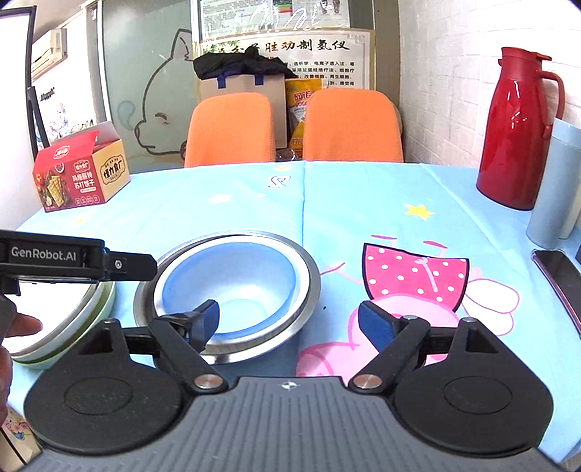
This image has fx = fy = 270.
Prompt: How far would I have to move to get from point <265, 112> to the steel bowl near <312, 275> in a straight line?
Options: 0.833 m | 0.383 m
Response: 0.833 m

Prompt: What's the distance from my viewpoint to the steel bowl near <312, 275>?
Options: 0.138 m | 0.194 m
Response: 0.194 m

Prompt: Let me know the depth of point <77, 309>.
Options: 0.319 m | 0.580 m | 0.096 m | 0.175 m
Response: 0.175 m

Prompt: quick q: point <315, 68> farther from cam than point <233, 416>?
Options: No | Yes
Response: Yes

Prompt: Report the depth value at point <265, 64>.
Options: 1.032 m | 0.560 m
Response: 1.032 m

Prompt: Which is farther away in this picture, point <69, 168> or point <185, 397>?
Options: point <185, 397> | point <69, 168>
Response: point <69, 168>

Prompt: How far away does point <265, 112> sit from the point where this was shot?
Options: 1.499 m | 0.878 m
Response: 0.878 m

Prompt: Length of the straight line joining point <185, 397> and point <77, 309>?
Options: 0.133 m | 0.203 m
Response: 0.203 m

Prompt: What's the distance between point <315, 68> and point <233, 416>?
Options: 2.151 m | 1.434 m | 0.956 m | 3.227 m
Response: 1.434 m

